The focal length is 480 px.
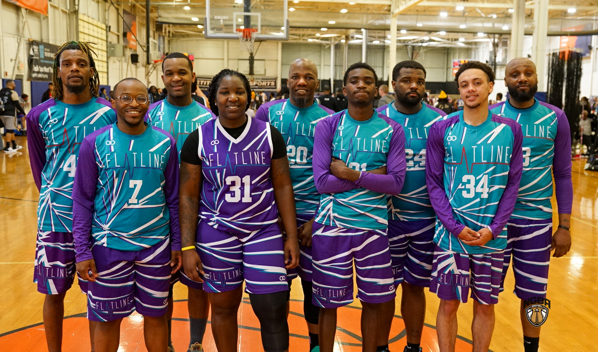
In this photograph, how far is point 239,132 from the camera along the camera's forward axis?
241cm

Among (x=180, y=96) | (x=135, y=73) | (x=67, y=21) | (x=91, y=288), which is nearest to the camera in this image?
(x=91, y=288)

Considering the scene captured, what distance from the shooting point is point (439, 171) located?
2592 mm

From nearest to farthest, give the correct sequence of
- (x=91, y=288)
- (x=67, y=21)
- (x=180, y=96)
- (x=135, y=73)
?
(x=91, y=288)
(x=180, y=96)
(x=67, y=21)
(x=135, y=73)

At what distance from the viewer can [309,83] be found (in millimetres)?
2801

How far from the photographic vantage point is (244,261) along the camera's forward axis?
2.39 metres

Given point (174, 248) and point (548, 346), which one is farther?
point (548, 346)

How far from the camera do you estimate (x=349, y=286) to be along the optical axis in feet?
8.36

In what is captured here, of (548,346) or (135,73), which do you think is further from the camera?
(135,73)

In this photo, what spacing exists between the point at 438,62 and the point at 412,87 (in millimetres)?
31284

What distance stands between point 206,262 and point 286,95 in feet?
22.2

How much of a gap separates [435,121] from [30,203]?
6678 mm

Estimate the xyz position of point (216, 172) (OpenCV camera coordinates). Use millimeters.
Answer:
(-405, -19, 2350)

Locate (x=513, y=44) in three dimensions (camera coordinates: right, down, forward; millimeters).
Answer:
(5740, -3537, 12906)

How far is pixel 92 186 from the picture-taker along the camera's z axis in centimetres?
230

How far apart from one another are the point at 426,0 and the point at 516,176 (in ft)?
56.5

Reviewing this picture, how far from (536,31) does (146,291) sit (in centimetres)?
1274

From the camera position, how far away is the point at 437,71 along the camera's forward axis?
32.1 m

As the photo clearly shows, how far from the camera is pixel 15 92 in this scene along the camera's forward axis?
12227mm

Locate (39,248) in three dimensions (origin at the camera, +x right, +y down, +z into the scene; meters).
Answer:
(-1.38, 0.39, 2.56)

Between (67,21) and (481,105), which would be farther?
(67,21)

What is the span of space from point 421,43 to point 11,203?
85.1ft

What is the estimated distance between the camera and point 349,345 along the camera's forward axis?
10.5 feet
